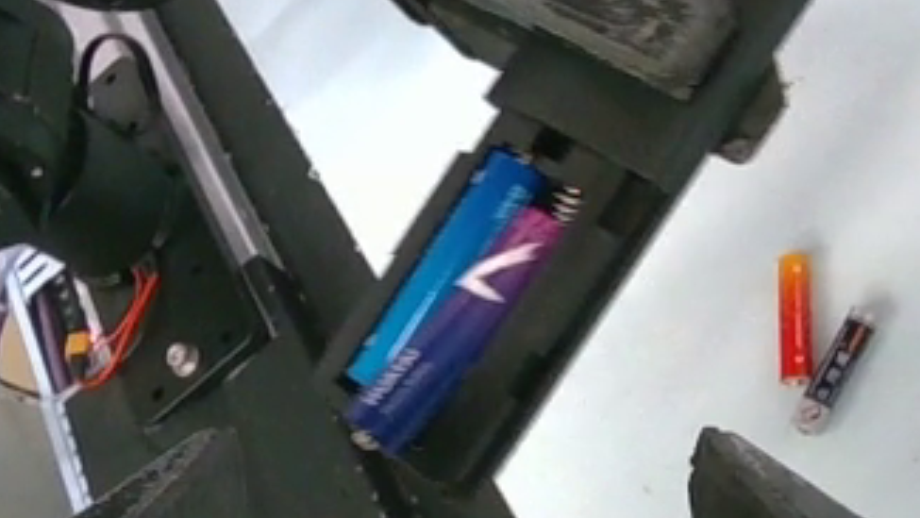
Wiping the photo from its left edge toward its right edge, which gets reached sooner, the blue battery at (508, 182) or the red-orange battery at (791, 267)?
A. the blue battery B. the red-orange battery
A
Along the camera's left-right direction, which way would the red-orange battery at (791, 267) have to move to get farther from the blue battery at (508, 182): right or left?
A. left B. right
B
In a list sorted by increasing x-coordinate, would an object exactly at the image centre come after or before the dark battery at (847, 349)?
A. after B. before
B
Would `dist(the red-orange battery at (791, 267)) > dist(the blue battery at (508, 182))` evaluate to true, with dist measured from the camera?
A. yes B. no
A
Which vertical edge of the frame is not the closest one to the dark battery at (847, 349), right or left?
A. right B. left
B
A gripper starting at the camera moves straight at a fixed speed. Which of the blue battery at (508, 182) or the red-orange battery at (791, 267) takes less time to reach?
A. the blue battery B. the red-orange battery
A
